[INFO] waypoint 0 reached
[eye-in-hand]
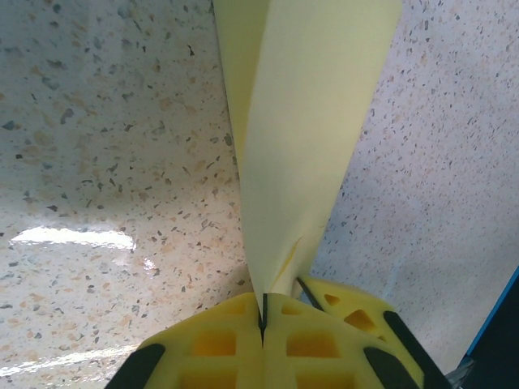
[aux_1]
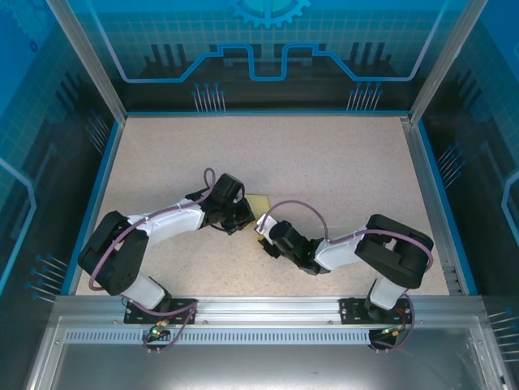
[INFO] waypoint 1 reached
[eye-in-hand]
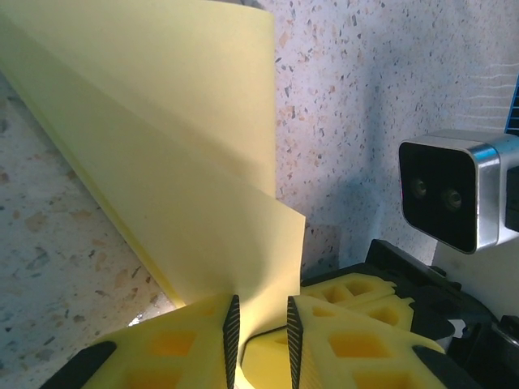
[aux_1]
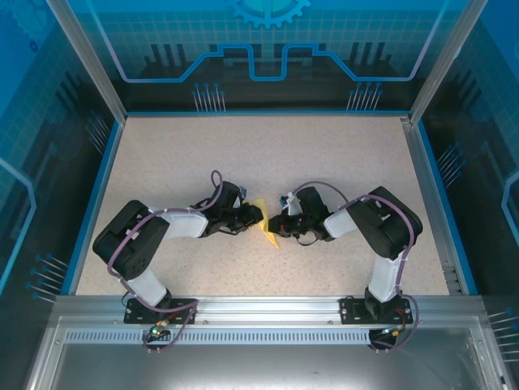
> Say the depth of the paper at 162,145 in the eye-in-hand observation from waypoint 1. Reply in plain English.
The depth of the paper at 162,145 in the eye-in-hand observation from waypoint 1 is 3.2 in.
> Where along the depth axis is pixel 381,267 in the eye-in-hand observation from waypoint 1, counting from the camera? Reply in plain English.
Pixel 381,267 in the eye-in-hand observation from waypoint 1 has a depth from the camera of 6.5 in.
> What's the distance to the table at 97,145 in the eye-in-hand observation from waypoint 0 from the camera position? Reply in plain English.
The table at 97,145 in the eye-in-hand observation from waypoint 0 appears at a camera distance of 3.9 in.
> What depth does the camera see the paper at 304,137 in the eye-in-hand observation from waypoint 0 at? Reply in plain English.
The paper at 304,137 in the eye-in-hand observation from waypoint 0 is at a depth of 5.7 in.
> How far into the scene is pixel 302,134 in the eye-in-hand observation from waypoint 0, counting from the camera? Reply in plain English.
The range from the camera to pixel 302,134 in the eye-in-hand observation from waypoint 0 is 5.6 in.
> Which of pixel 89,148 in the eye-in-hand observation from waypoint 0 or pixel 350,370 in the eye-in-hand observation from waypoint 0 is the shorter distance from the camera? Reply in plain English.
Weighing pixel 89,148 in the eye-in-hand observation from waypoint 0 against pixel 350,370 in the eye-in-hand observation from waypoint 0 for camera distance, the nearer is pixel 350,370 in the eye-in-hand observation from waypoint 0.
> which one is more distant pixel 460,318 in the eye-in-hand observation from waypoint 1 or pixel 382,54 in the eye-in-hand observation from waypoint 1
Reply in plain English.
Comparing pixel 382,54 in the eye-in-hand observation from waypoint 1 and pixel 460,318 in the eye-in-hand observation from waypoint 1, the more distant object is pixel 382,54 in the eye-in-hand observation from waypoint 1.
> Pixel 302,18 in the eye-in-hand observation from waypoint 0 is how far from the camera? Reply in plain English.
From where the picture was taken, pixel 302,18 in the eye-in-hand observation from waypoint 0 is about 4.7 in away.
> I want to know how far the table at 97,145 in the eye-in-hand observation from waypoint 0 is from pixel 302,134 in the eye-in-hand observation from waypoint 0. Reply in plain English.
The distance from the table at 97,145 in the eye-in-hand observation from waypoint 0 to pixel 302,134 in the eye-in-hand observation from waypoint 0 is 3.3 in.
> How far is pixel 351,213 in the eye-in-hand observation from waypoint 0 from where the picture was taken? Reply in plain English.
From where the picture was taken, pixel 351,213 in the eye-in-hand observation from waypoint 0 is about 7.4 in away.
